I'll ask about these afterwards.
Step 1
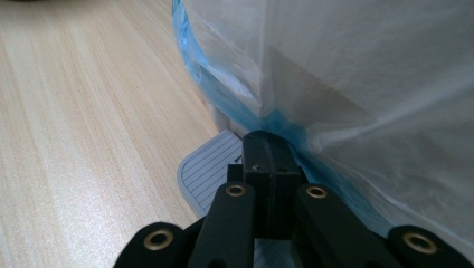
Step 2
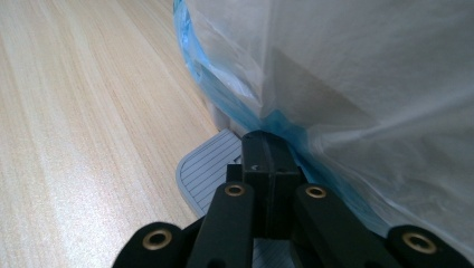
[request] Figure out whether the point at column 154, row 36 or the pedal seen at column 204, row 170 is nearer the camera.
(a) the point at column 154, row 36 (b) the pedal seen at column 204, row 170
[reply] b
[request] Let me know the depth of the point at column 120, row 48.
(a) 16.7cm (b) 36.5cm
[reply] a
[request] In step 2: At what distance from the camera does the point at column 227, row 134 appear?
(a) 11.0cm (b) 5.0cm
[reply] a
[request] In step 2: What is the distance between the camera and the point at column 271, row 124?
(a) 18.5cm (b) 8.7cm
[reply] b
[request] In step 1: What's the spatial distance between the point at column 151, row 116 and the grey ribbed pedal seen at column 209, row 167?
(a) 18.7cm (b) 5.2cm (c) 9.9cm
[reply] b
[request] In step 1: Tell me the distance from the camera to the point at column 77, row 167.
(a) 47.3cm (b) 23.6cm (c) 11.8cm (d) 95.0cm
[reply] c
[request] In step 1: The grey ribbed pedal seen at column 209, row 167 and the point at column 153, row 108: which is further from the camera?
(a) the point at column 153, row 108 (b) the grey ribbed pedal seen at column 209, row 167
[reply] a
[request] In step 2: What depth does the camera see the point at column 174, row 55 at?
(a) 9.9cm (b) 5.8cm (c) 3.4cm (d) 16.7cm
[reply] d
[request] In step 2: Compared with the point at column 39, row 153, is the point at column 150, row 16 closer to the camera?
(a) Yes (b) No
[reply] b
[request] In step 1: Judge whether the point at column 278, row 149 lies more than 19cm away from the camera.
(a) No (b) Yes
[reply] a
